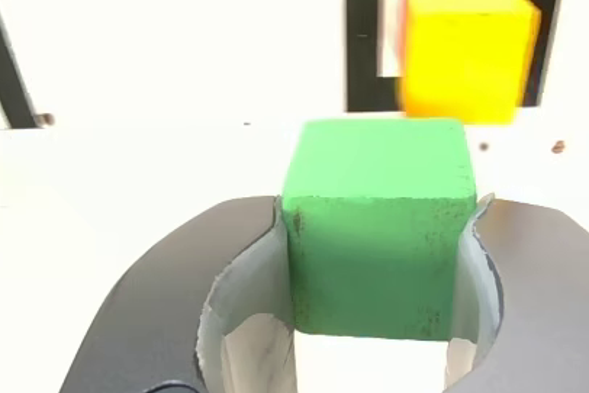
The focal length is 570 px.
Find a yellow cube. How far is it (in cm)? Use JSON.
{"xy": [469, 34], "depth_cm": 18.9}
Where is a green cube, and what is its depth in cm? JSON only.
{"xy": [392, 254], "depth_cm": 11.0}
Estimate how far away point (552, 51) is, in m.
0.27
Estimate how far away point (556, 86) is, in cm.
27.8
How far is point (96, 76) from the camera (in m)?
0.29
